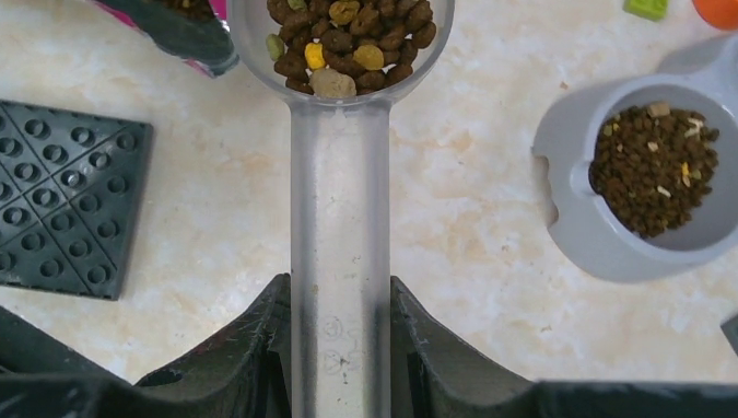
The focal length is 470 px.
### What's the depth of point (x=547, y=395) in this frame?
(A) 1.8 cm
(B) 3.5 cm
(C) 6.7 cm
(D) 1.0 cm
B

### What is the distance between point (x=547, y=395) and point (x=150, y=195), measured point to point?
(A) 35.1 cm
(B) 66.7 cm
A

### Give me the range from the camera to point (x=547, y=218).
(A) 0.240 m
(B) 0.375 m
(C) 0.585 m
B

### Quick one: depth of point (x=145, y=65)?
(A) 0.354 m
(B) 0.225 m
A

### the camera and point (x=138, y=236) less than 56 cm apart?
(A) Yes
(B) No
A

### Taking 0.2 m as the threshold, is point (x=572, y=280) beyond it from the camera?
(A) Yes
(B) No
A

